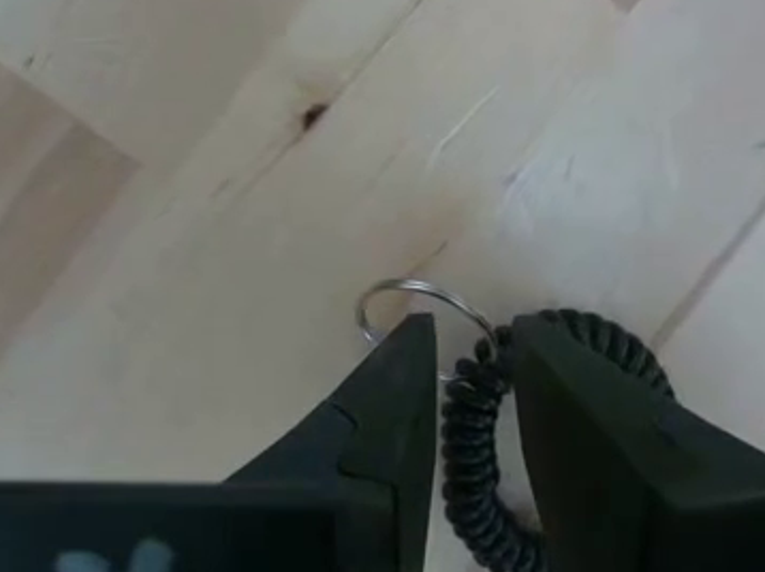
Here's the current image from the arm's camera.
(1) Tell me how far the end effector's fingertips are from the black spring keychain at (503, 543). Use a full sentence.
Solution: The distance from the fingertips to the black spring keychain at (503, 543) is 0.041 meters.
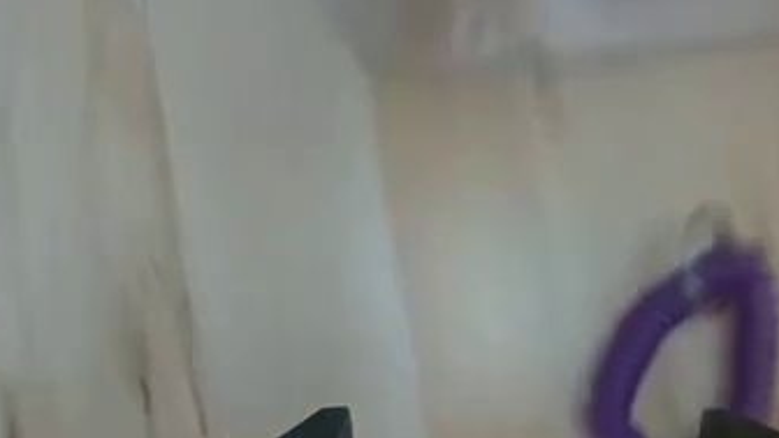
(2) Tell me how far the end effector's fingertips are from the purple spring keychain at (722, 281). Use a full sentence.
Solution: The distance from the fingertips to the purple spring keychain at (722, 281) is 0.081 meters.
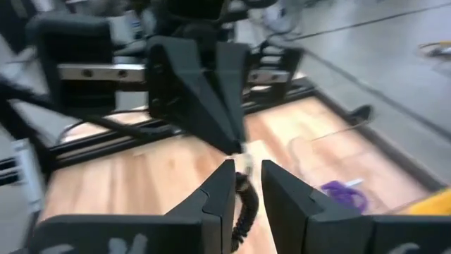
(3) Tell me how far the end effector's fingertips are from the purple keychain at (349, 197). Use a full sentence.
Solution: The distance from the fingertips to the purple keychain at (349, 197) is 0.386 meters.
